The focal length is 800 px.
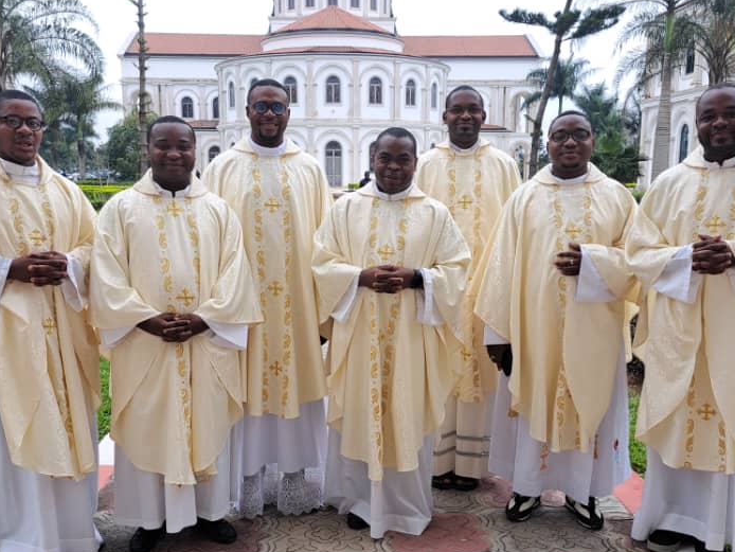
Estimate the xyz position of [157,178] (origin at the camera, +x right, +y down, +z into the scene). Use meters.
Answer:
(-1.01, -0.47, 3.88)

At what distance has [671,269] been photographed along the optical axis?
12.3 ft

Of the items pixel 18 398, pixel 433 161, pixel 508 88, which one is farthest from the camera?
pixel 508 88

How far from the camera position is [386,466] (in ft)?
13.7

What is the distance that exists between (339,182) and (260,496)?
46182mm

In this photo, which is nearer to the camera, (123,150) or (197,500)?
(197,500)

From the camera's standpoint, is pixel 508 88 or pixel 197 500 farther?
pixel 508 88

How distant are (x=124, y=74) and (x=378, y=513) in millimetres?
60632

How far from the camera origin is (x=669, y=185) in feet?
12.8

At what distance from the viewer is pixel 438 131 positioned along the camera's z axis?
2076 inches

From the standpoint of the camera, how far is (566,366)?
4.19 metres

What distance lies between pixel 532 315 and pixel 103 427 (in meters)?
3.54

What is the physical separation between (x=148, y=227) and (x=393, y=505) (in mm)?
1931

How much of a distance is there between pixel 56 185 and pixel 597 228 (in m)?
2.73

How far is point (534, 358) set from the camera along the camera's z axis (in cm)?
427

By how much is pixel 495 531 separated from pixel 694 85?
122ft

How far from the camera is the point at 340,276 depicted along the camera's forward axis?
4.09m

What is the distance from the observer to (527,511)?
441 cm

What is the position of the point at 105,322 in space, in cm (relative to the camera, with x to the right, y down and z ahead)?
(-122, 22, 371)

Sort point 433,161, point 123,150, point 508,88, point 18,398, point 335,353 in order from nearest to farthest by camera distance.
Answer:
1. point 18,398
2. point 335,353
3. point 433,161
4. point 123,150
5. point 508,88

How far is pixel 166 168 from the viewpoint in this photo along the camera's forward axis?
383 centimetres

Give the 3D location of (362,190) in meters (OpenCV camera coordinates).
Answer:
(-0.03, -0.45, 4.25)

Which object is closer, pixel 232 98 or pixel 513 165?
pixel 513 165
